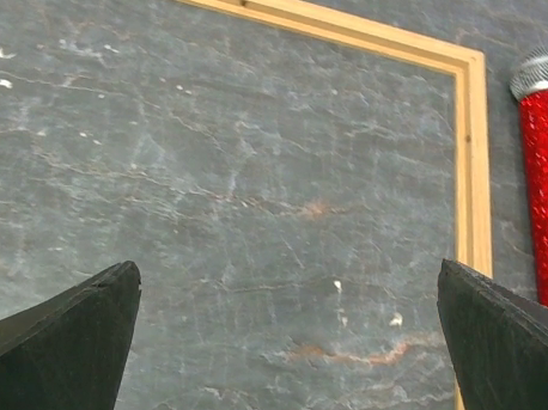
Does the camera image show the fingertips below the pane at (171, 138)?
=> Yes.
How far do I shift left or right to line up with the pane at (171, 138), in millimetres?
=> 84 millimetres to the left.
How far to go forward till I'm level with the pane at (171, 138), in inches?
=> 7.6 inches.
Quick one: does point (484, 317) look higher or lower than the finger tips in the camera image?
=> Lower.
